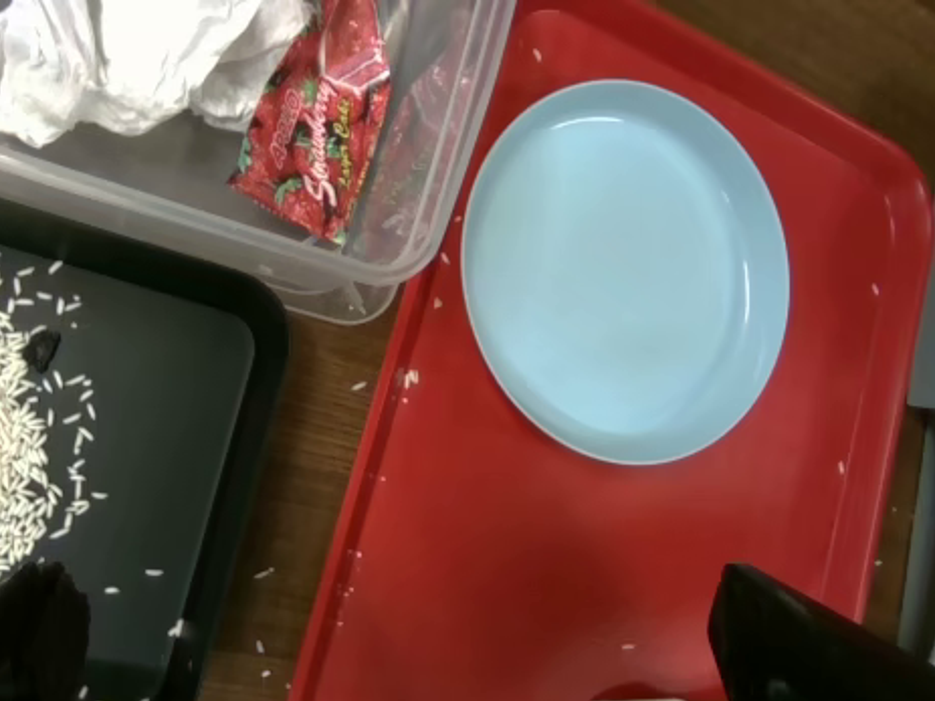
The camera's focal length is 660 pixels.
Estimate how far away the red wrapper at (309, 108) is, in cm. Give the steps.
Physical size ~ 5.0 cm
Edge pixels: (266, 94), (379, 132)
Apparent size = sqrt((379 - 266)**2 + (132 - 94)**2) = 119 px
Distance from the camera = focal length * physical size / apparent size = 660 * 5.0 / 119 = 27.7 cm
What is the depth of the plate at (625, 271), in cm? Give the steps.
Physical size ~ 18.7 cm
Edge pixels: (626, 81), (626, 463)
Apparent size = 463 - 81 = 382 px
Distance from the camera = focal length * physical size / apparent size = 660 * 18.7 / 382 = 32.3 cm
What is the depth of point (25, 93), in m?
0.233
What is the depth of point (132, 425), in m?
0.262
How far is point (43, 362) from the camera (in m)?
0.252
